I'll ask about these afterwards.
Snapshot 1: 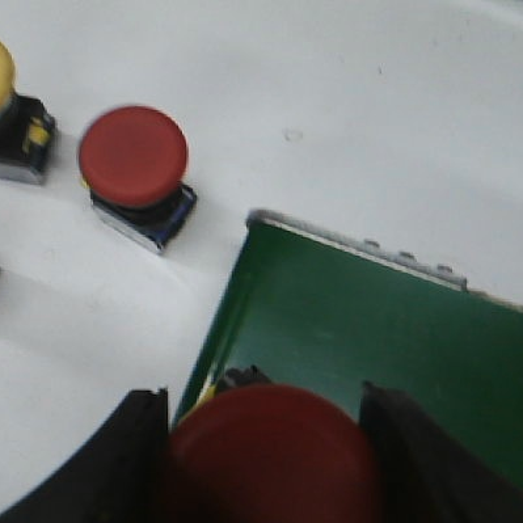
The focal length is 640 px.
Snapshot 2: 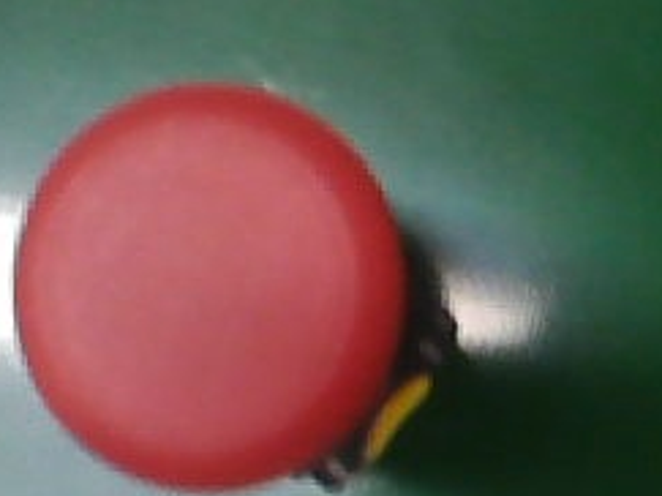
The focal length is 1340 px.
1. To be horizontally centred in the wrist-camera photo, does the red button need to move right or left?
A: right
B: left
A
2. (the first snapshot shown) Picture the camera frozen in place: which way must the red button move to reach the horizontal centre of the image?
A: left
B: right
B
